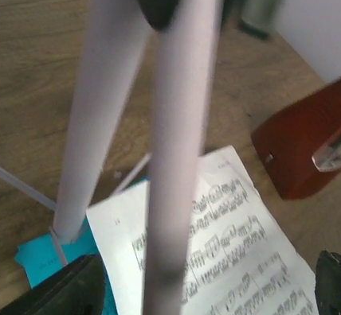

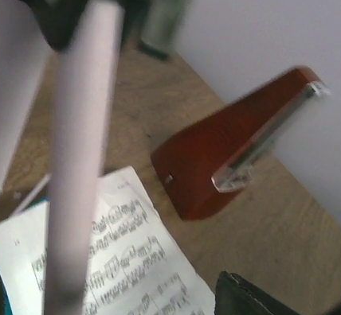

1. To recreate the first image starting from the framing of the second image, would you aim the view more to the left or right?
Left
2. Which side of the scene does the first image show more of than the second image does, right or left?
Left
